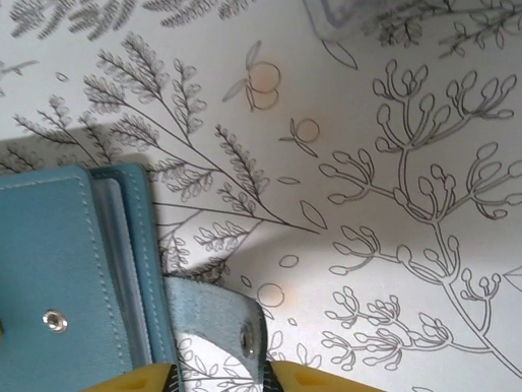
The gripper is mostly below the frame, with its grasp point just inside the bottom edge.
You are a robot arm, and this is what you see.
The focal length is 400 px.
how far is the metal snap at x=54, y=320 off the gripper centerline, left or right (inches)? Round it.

left: 2in

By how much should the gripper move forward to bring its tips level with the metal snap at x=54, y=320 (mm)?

43mm

